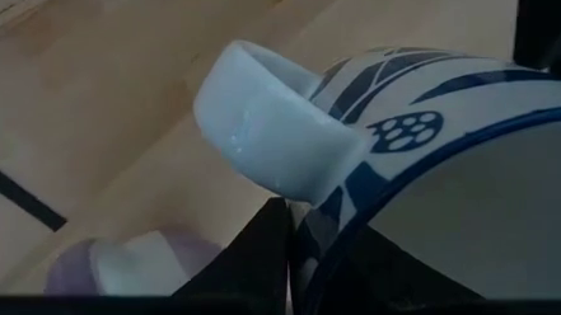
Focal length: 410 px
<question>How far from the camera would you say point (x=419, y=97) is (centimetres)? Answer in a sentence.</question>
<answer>From where the picture was taken, point (x=419, y=97) is about 8.1 cm away.</answer>
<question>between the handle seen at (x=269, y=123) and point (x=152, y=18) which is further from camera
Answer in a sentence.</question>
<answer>Seen from the camera, of the handle seen at (x=269, y=123) and point (x=152, y=18) the further one is point (x=152, y=18).</answer>
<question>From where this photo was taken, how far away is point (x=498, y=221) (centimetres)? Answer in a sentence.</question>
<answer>In this image, the depth of point (x=498, y=221) is roughly 10.8 cm.</answer>
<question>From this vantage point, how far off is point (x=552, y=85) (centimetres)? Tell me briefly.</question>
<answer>The camera is separated from point (x=552, y=85) by 7.3 cm.</answer>
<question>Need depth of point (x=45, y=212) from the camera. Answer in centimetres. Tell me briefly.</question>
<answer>Measured from the camera, point (x=45, y=212) is 29.9 cm away.</answer>
